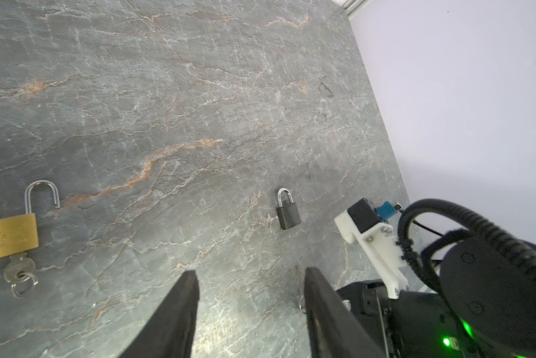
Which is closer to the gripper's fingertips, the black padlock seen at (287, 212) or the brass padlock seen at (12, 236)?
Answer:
brass padlock
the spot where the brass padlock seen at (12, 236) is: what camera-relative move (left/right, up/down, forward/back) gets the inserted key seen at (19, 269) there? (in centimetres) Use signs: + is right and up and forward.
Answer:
[-0.3, 2.3, -0.1]
